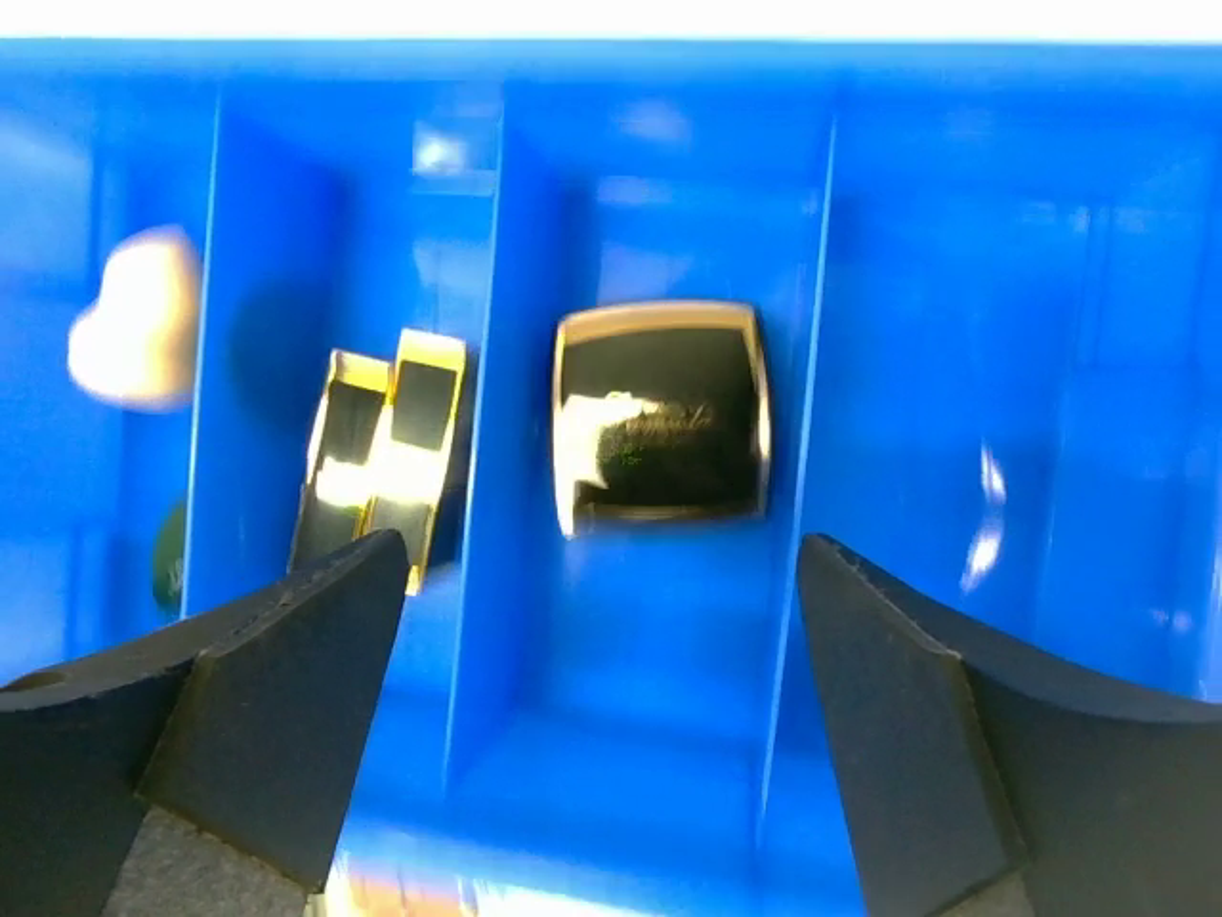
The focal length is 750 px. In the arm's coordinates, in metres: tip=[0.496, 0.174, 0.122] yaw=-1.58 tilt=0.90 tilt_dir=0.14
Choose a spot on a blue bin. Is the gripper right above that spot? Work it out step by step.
Blue bin: at (969, 237)
Going straight down, the gripper lands at: (653, 522)
Error right in the picture ~ 0.092 m
Error up in the picture ~ 0.086 m
Picture right, in the arm's axes = (cos(yaw), sin(yaw)) = (cos(-1.58), sin(-1.58)) = (-0.009, -1.000)
Picture up, in the arm's axes = (-sin(yaw), cos(yaw)) = (1.000, -0.009)
Move = error right * picture right + error up * picture up = 0.092 * (-0.009, -1.000) + 0.086 * (1.000, -0.009) = (0.085, -0.093) m
Target = tip + move = (0.496, 0.174) + (0.085, -0.093) = (0.581, 0.081) m
Distance to move = sqrt(0.085**2 + (-0.093)**2) = 0.126 m
Lined up (within 0.02 m)? 0.126 >= 0.02, so no
